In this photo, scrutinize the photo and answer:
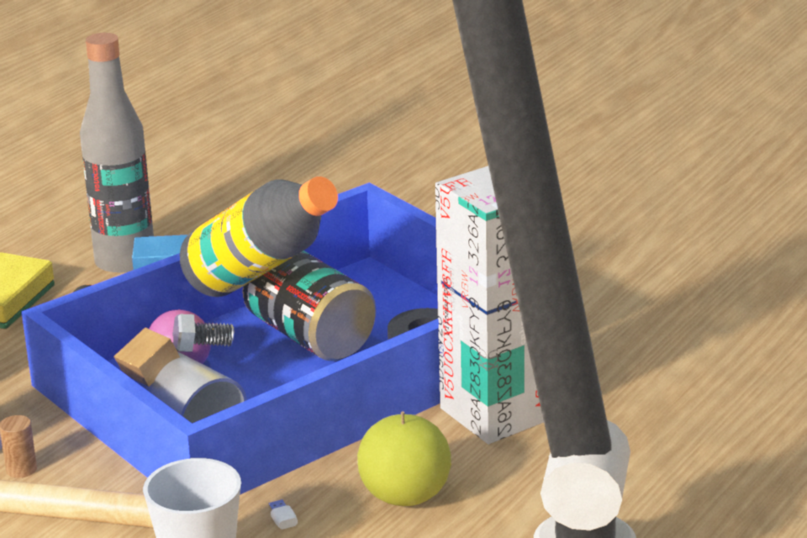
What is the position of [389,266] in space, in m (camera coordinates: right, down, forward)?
(-0.013, -0.002, 1.948)

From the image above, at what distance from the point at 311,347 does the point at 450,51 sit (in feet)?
2.469

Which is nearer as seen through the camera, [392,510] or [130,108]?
[392,510]

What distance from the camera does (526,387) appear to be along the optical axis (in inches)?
65.98

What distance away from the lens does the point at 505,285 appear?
5.306 feet

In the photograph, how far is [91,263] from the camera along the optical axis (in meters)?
1.981

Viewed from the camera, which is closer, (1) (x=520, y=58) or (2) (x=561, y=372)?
(1) (x=520, y=58)

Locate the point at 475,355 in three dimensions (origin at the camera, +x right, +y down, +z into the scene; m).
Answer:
(0.059, 0.070, 1.652)

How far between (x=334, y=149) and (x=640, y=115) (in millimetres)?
345

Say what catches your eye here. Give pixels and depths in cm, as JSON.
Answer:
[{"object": "bottle", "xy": [255, 234], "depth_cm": 170.5}, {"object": "USB stick", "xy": [282, 514], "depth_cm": 158.3}]

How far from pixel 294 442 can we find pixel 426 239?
12.35 inches

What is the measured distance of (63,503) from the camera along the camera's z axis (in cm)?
158.6

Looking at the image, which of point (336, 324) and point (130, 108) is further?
point (130, 108)

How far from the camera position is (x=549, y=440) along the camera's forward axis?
4.782ft

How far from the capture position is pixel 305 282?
70.10 inches

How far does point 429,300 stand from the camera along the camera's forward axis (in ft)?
6.200

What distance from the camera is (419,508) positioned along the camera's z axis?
1.600 meters

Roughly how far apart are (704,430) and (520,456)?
15.7cm
